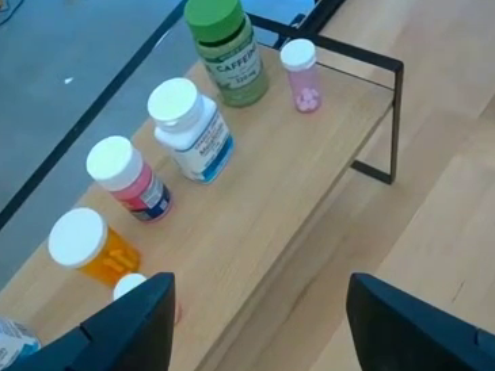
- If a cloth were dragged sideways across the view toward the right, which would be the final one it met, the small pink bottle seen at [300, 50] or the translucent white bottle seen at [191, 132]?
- The small pink bottle
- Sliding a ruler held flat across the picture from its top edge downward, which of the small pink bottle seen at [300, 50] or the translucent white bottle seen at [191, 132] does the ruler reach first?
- The small pink bottle
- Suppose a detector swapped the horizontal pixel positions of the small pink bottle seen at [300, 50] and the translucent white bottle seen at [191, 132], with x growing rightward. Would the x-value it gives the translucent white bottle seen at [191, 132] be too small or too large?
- Too large
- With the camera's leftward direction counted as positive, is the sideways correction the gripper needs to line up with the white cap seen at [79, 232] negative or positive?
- Positive
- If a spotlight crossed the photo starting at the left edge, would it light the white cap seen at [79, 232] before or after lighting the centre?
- Before
